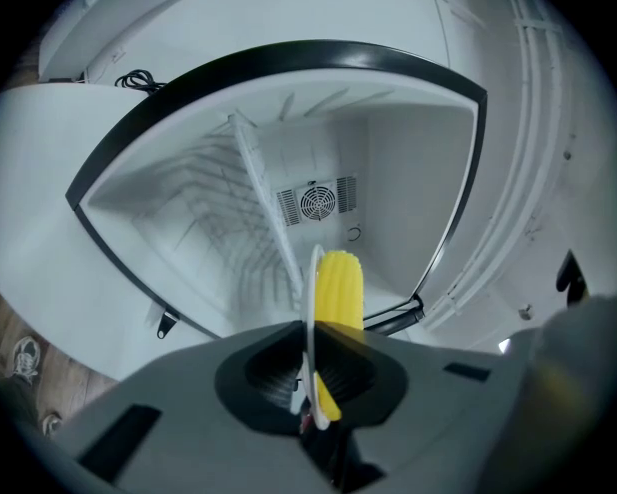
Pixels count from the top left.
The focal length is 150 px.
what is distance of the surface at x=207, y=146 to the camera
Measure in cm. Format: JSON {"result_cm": 21.5}
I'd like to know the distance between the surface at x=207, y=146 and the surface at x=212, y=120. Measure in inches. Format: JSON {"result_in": 7.2}
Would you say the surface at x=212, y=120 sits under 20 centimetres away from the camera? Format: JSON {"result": true}
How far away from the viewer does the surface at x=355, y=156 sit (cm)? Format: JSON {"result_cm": 28.2}
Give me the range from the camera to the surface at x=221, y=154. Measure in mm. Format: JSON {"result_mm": 233}
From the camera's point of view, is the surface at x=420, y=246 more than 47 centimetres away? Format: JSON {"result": false}
